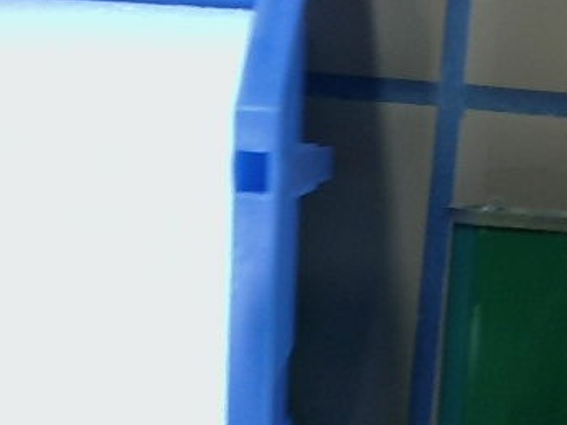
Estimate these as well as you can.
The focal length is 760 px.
(1) Between the surface at (323, 144) and the surface at (253, 305), which is further from where the shot was taken?
A: the surface at (253, 305)
B: the surface at (323, 144)
Solution: B: the surface at (323, 144)
(2) Estimate how far from the lens the surface at (86, 121) is.
A: 17.6 centimeters
B: 10.1 centimeters
C: 30.7 centimeters
D: 53.6 centimeters
Solution: C: 30.7 centimeters
(3) Does the surface at (152, 99) lie beyond 40 centimeters of the camera?
A: Yes
B: No
Solution: B: No
(4) What distance separates the surface at (71, 267) from the camera?
A: 91.8 centimeters
B: 44.7 centimeters
C: 64.1 centimeters
D: 31.2 centimeters
Solution: D: 31.2 centimeters
(5) Need depth of the surface at (152, 335) from the camera.
A: 30.9 centimeters
B: 21.2 centimeters
Solution: A: 30.9 centimeters
(6) Can you tell how far the surface at (164, 178) is from the camera?
A: 44.4 centimeters
B: 30.3 centimeters
C: 20.7 centimeters
D: 14.2 centimeters
Solution: B: 30.3 centimeters
(7) What's the straight distance from the surface at (71, 267) over to the surface at (86, 121)?
A: 5.9 centimeters
B: 12.7 centimeters
C: 4.0 centimeters
D: 8.6 centimeters
Solution: A: 5.9 centimeters
